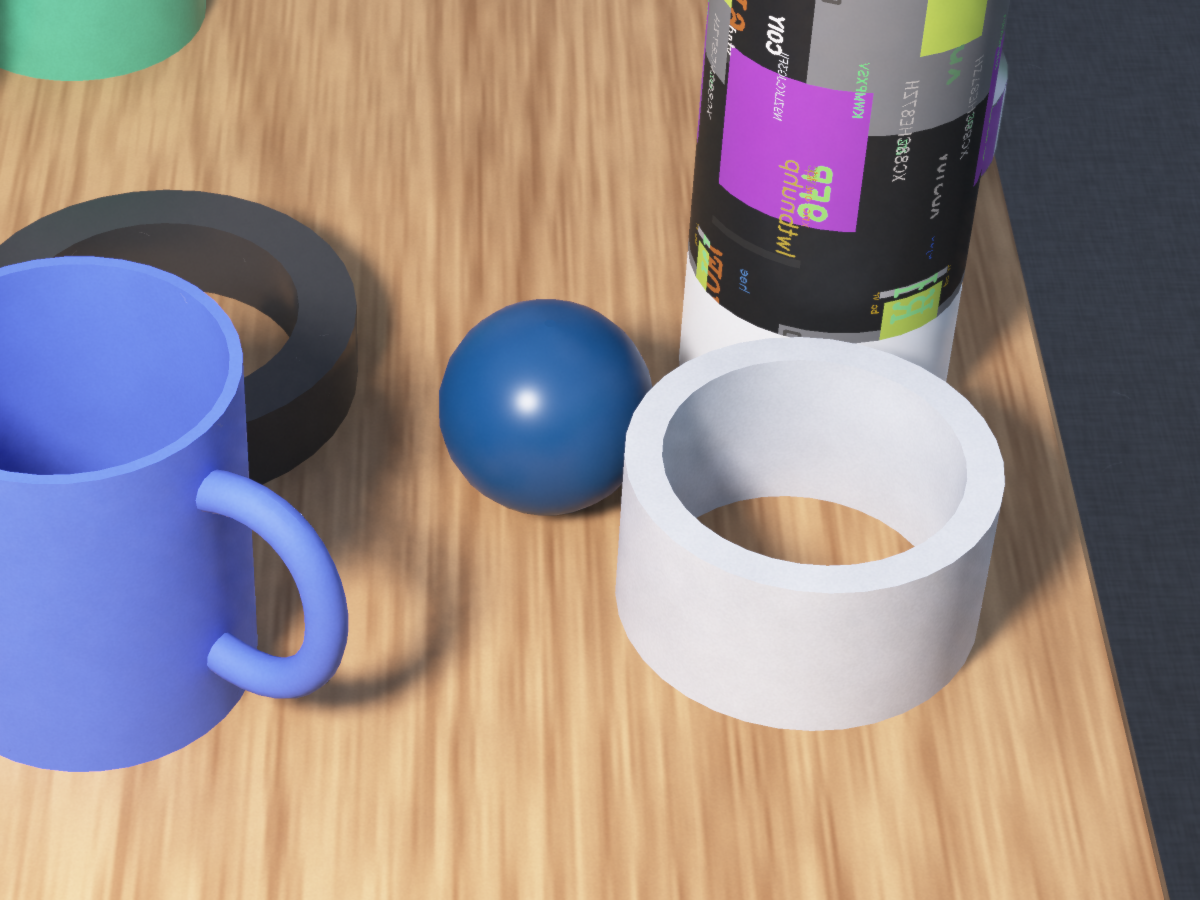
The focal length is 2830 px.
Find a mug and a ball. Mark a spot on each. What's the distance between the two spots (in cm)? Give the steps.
Mug: at (139, 537), depth: about 63.4 cm
Ball: at (542, 405), depth: about 71.4 cm
Offset across the image: about 9.4 cm
Depth offset = 71.4 - 63.4 = 8.0 cm
Straight-line distance = sqrt(offset across the image^2 + depth offset^2) = sqrt(9.4^2 + 8.0^2) = 12.3 cm
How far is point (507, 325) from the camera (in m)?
0.725
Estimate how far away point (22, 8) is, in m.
0.875
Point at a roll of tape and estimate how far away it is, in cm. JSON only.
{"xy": [790, 614], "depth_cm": 67.3}
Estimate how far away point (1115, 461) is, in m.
1.709
